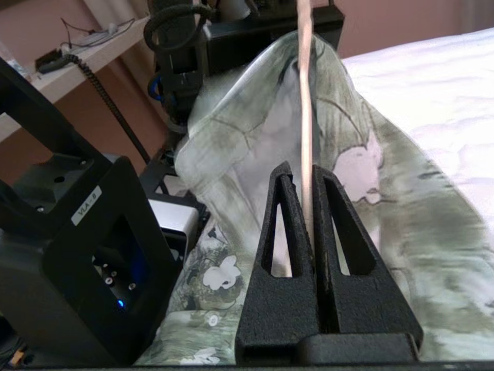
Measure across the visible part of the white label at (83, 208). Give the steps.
Real span ~ 3.7 cm
Edge pixels: (72, 223), (100, 188)
Span in the image = sqrt((100 - 72)**2 + (223 - 188)**2) = 45 px
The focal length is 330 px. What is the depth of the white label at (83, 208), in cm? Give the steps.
Depth = focal length * real span / span in the image = 330 * 3.7 / 45 = 27.1 cm
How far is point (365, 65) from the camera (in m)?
0.724
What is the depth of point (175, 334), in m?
0.371
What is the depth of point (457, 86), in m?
0.561
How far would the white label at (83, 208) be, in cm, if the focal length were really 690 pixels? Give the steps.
Depth = focal length * real span / span in the image = 690 * 3.7 / 45 = 56.7 cm
